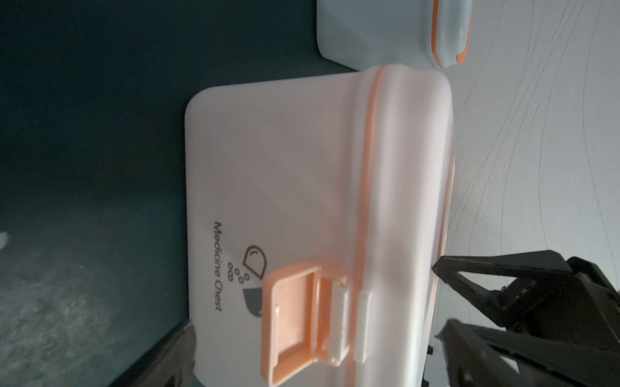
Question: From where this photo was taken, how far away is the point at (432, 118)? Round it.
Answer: around 10 centimetres

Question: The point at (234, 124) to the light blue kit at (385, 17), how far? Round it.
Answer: around 20 centimetres

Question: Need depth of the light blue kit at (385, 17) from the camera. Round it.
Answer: around 25 centimetres

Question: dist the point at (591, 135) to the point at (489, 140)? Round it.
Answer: around 18 centimetres

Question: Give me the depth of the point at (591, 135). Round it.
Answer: around 51 centimetres

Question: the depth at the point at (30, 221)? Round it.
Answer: around 12 centimetres

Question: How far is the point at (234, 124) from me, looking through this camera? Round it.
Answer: around 14 centimetres

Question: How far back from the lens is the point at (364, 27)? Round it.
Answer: around 26 centimetres

